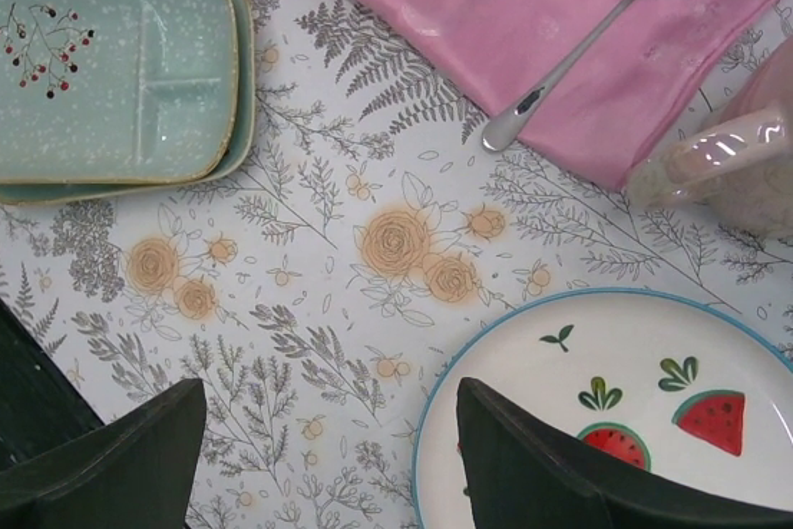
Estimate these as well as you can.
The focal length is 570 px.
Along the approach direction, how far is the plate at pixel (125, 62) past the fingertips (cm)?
~29.2 cm

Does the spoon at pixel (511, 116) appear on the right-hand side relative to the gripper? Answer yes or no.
Yes

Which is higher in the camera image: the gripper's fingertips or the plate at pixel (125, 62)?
The plate at pixel (125, 62)

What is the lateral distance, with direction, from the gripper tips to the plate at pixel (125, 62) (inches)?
5.5 in left

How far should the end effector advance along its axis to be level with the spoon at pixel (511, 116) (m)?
~0.222 m

